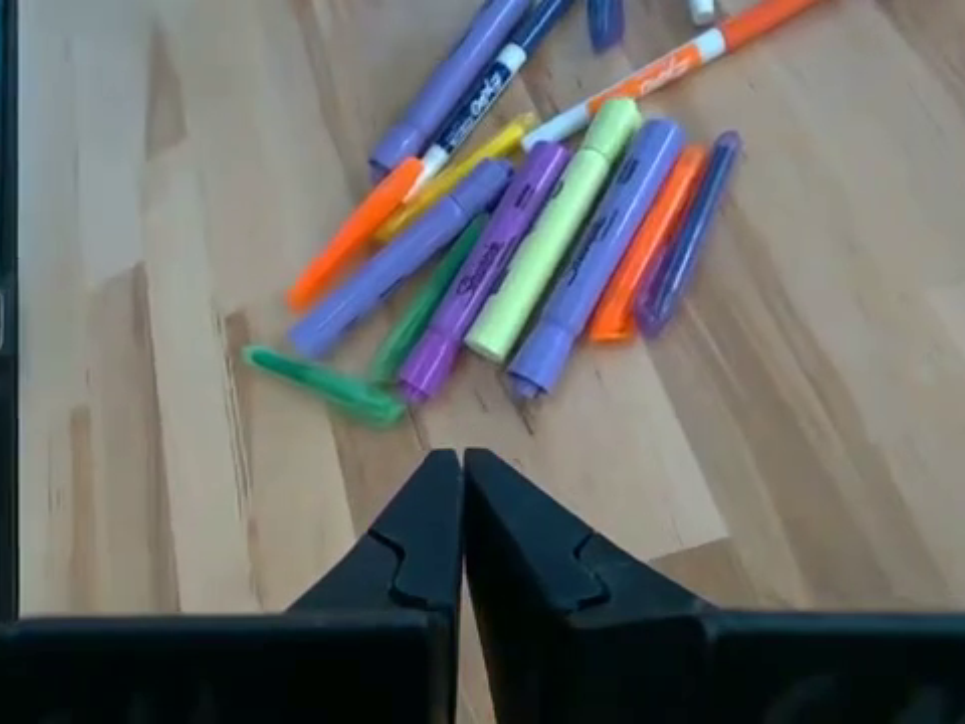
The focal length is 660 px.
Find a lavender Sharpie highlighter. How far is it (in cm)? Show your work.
Position in the image: (348, 302)
Endpoints: (298, 349), (507, 162)
Size in the image = sqrt((507 - 298)**2 + (349 - 162)**2) = 280 px
Real size ~ 11.9 cm
Depth = focal length * real size / size in the image = 660 * 11.9 / 280 = 28.1 cm
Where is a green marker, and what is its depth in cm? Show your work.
Position in the image: (493, 334)
Endpoints: (481, 355), (632, 101)
Size in the image = sqrt((632 - 481)**2 + (355 - 101)**2) = 295 px
Real size ~ 12.1 cm
Depth = focal length * real size / size in the image = 660 * 12.1 / 295 = 27.1 cm
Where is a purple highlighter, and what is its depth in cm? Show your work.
Position in the image: (429, 363)
Endpoints: (408, 400), (557, 145)
Size in the image = sqrt((557 - 408)**2 + (400 - 145)**2) = 295 px
Real size ~ 12.1 cm
Depth = focal length * real size / size in the image = 660 * 12.1 / 295 = 27.1 cm
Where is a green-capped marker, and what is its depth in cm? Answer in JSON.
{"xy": [348, 393], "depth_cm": 27.7}
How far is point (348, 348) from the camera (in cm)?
29.2
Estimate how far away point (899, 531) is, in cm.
20.0
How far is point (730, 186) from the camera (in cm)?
25.3
